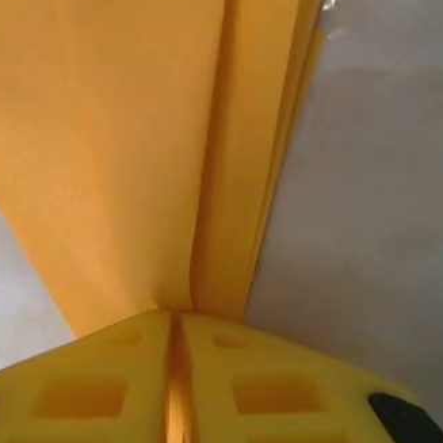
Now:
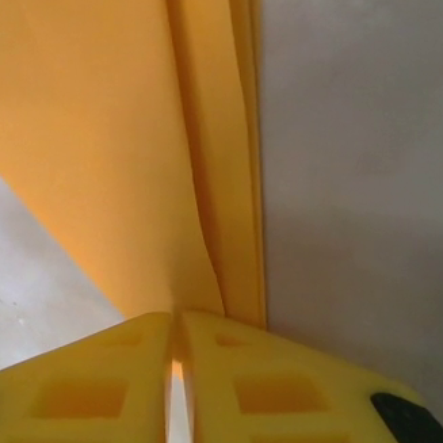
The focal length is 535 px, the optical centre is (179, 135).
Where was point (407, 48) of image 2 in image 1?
out of view
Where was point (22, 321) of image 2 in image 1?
out of view
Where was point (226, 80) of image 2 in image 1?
[270, 141]
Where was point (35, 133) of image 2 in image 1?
[52, 145]
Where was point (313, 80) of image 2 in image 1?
[352, 159]
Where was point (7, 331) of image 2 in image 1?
out of view
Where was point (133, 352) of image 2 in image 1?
on the gripper
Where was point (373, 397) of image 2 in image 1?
on the gripper
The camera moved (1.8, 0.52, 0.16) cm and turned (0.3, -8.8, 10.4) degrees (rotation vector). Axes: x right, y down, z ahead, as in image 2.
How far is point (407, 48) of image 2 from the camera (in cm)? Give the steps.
Same point in image 1: out of view, so can't triangulate
Estimated depth ≈ 6.1 cm
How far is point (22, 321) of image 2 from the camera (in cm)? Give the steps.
Same point in image 1: out of view, so can't triangulate
Estimated depth ≈ 11.4 cm
